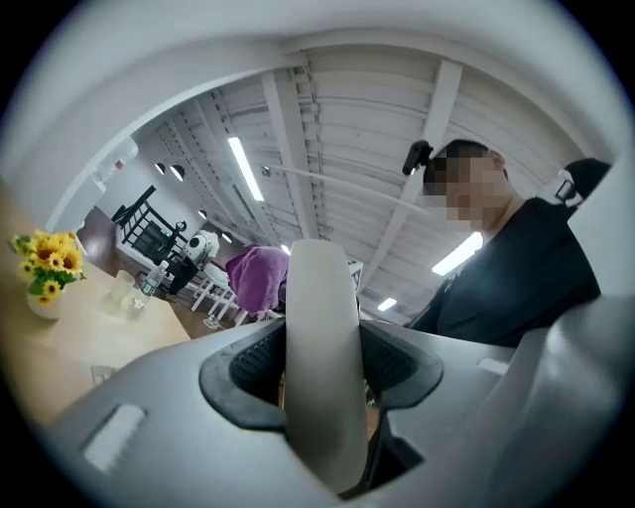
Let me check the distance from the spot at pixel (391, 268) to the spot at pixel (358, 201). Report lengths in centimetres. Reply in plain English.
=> The direct distance between the spot at pixel (391, 268) and the spot at pixel (358, 201) works out to 173.9 centimetres.
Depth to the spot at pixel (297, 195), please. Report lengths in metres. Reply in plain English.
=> From the lens, the spot at pixel (297, 195) is about 2.401 metres away.
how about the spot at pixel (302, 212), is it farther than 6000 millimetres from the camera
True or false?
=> false
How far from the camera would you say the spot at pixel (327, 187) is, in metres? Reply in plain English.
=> From the viewpoint of this photo, the spot at pixel (327, 187) is 2.373 metres away.
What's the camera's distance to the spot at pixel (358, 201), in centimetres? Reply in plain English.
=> In camera coordinates, the spot at pixel (358, 201) has a depth of 230.2 centimetres.
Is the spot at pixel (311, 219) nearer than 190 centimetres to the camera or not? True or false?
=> false
